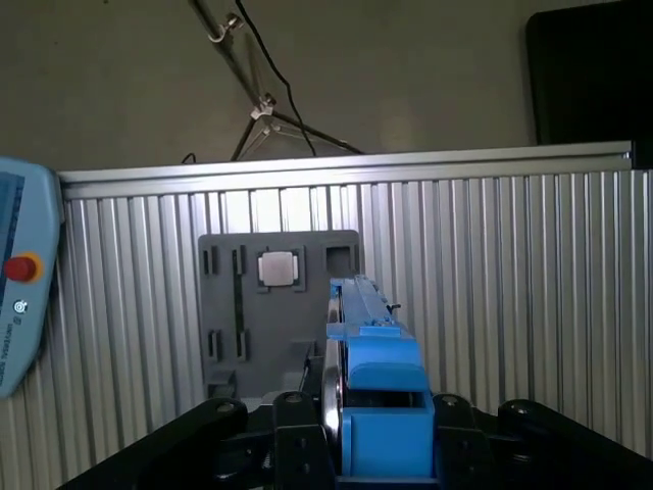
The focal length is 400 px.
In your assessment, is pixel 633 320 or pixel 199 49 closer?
pixel 633 320

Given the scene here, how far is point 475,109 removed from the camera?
4.233 feet

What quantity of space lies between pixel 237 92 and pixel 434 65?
2.108 ft

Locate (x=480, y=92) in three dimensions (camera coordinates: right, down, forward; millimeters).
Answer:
(492, -503, 1290)

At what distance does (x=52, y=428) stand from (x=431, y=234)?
0.569m

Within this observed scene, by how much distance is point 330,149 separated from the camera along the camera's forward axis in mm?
1299

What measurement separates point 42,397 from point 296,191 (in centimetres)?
43.8

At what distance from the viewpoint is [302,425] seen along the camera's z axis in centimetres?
8.8

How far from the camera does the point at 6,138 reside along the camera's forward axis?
1.293m

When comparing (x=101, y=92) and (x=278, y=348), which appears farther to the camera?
(x=101, y=92)

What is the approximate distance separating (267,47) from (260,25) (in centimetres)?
7.6

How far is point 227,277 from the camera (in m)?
0.514

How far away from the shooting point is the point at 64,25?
1280mm

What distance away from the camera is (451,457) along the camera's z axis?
0.257ft

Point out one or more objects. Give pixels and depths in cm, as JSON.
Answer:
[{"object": "square chip", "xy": [280, 270], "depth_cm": 50.2}, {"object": "grey fixture plate", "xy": [230, 306], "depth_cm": 51.7}]

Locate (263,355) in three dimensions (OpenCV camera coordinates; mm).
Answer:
(-85, 142, 523)

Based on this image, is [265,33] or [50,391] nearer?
[50,391]

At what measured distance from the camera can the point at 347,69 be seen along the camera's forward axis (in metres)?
1.282
